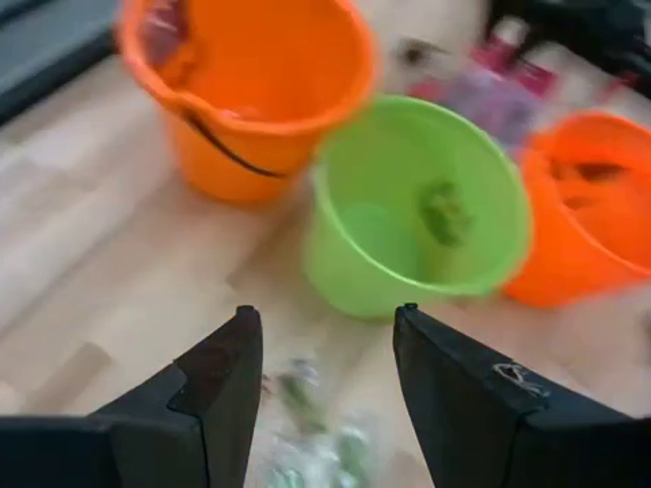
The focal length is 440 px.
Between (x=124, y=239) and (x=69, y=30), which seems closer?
(x=124, y=239)

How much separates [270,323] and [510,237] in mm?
182

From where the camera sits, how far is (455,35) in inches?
21.95

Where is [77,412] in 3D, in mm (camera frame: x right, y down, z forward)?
(-165, 113, 277)

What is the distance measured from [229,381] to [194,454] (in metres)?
0.016

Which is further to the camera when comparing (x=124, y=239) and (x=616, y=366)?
(x=616, y=366)

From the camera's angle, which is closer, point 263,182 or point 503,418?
point 503,418

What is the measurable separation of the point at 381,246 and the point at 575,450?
0.345 metres

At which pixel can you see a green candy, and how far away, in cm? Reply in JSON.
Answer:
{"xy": [444, 214], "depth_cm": 37.6}

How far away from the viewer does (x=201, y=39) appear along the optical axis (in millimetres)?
348

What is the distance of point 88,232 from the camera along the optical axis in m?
0.331

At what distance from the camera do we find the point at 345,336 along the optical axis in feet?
1.149

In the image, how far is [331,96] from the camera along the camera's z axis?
0.348m

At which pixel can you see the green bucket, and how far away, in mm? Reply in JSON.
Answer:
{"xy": [415, 216], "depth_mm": 395}

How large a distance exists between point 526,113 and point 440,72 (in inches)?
4.36

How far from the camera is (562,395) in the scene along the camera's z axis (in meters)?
0.066

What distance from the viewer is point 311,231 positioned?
0.324 meters

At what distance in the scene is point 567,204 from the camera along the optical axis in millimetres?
445

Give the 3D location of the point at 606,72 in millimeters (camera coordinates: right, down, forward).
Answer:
(366, -224, 602)
